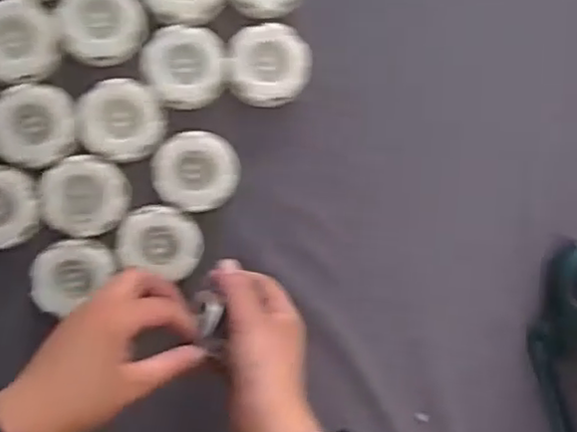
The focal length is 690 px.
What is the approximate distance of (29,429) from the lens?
39.4 cm

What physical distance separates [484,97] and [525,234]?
12.8 cm

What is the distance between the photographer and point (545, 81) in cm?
60.3

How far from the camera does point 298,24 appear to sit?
22.92 inches

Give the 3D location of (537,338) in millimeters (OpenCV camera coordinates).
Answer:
(219, 108, 611)

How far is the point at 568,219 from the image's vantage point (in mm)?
620

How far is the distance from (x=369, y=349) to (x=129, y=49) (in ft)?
1.093

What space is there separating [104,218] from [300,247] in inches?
6.54

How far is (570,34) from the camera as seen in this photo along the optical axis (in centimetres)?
60.3

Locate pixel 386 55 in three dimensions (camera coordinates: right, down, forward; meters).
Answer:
(0.082, -0.136, 0.584)

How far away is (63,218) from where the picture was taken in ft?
1.906

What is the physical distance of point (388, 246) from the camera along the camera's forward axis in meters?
0.598

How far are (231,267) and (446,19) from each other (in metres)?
0.285

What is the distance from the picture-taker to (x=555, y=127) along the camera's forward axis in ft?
1.996

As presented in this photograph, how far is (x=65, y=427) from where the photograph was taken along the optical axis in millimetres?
403

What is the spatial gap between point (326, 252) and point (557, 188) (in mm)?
214

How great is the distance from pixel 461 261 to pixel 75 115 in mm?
353

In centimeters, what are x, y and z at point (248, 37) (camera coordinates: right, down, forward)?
(-3.3, -15.0, 58.1)
